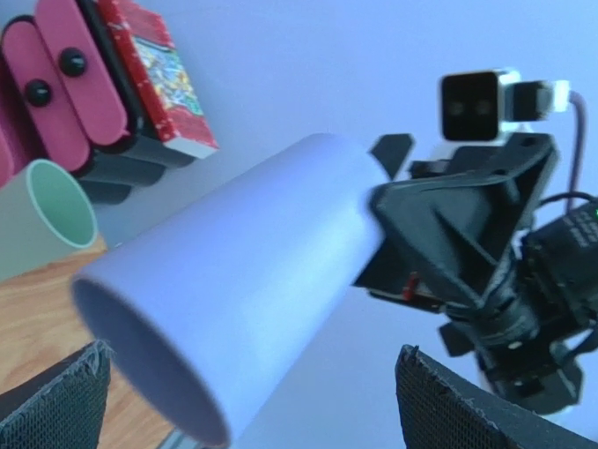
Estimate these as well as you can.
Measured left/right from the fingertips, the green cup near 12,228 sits 20.6cm to the left.
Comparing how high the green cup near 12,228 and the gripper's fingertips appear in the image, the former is higher.
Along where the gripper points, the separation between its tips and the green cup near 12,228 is 26.5cm.
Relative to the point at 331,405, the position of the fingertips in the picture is higher.
